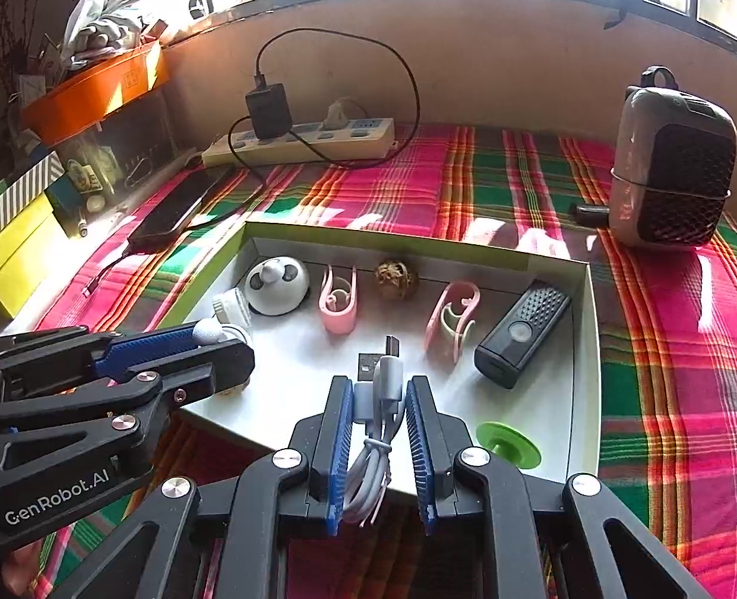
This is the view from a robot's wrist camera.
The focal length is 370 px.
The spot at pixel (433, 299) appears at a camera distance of 22.9 cm.
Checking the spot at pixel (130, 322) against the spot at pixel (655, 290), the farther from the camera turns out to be the spot at pixel (130, 322).
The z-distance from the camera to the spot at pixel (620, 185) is 21.8 cm.
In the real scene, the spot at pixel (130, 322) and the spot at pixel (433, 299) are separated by 24.2 cm, point to point.
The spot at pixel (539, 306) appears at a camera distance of 18.5 cm.
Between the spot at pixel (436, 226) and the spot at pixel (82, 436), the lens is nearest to the spot at pixel (82, 436).
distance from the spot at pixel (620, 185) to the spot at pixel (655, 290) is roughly 8.3 cm
